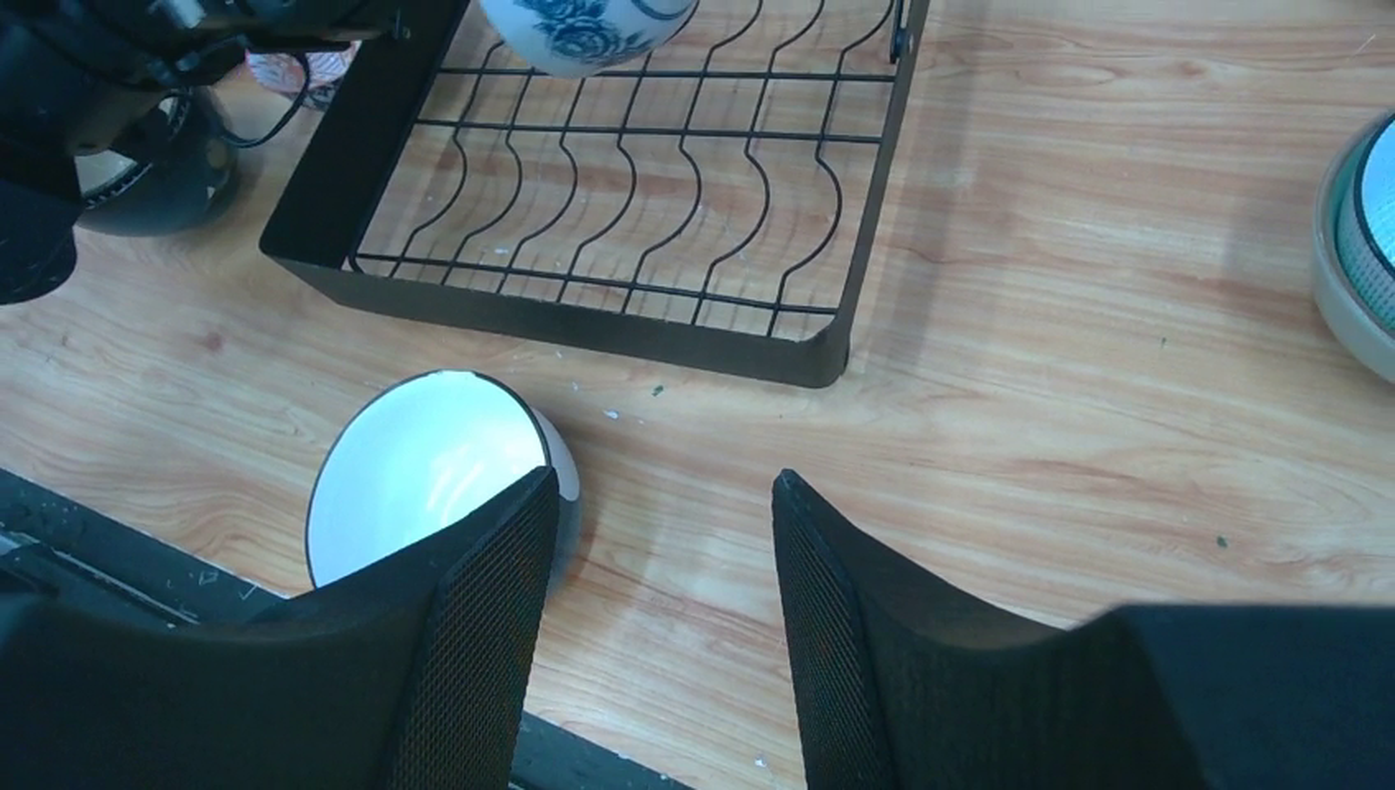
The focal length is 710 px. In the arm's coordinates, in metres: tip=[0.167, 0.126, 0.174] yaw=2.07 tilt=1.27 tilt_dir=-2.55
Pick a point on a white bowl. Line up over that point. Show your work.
White bowl: pixel (448, 436)
Spot straight below the gripper: (785, 582)
Offset right in the image ≈ -0.146 m
Offset up in the image ≈ 0.065 m
Image right, in the arm's axes = (cos(yaw), sin(yaw)) = (cos(2.07), sin(2.07)) = (-0.479, 0.878)
Image up, in the arm's axes = (-sin(yaw), cos(yaw)) = (-0.878, -0.479)
Move = offset right * image right + offset up * image up = -0.146 * (-0.479, 0.878) + 0.065 * (-0.878, -0.479) = (0.013, -0.159) m
New position = tip + move = (0.167, 0.126) + (0.013, -0.159) = (0.180, -0.033) m
Length of the move = sqrt(0.013^2 + (-0.159)^2) = 0.160 m
Lined up before the move (within 0.02 m)? 0.160 >= 0.02, so no
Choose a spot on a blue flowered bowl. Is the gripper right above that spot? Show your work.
Blue flowered bowl: pixel (573, 37)
Spot straight below the gripper: (785, 582)
Offset right in the image ≈ -0.042 m
Offset up in the image ≈ 0.163 m
Image right, in the arm's axes = (cos(yaw), sin(yaw)) = (cos(2.07), sin(2.07)) = (-0.479, 0.878)
Image up, in the arm's axes = (-sin(yaw), cos(yaw)) = (-0.878, -0.479)
Move = offset right * image right + offset up * image up = -0.042 * (-0.479, 0.878) + 0.163 * (-0.878, -0.479) = (-0.123, -0.115) m
New position = tip + move = (0.167, 0.126) + (-0.123, -0.115) = (0.044, 0.011) m
Length of the move = sqrt((-0.123)^2 + (-0.115)^2) = 0.168 m
Lined up (within 0.02 m)? 0.168 >= 0.02, so no
